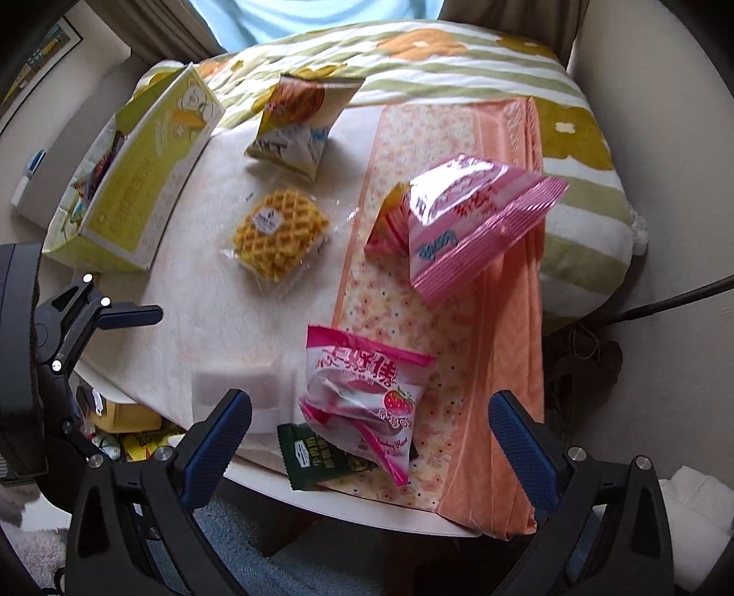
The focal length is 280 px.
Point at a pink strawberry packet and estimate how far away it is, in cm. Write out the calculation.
Position in the image: (363, 394)
Endpoints: (302, 394), (415, 417)
Span in the image = √((415 - 302)² + (417 - 394)²) = 115 px
Actual span ≈ 6.6 cm
Depth = focal length × actual span / span in the image = 280 × 6.6 / 115 = 16.1 cm
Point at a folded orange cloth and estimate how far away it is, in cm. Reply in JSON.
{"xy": [509, 367], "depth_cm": 14.0}
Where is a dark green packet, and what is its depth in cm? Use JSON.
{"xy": [317, 459], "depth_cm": 17.9}
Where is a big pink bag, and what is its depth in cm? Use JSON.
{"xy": [464, 225], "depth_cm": 14.0}
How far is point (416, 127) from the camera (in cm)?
25.5
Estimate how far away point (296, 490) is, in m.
0.177
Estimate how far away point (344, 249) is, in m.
0.232
